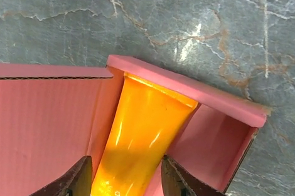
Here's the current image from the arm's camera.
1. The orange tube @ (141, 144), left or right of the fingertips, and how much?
0.8 centimeters to the right.
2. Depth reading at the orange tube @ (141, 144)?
~13.7 centimeters.
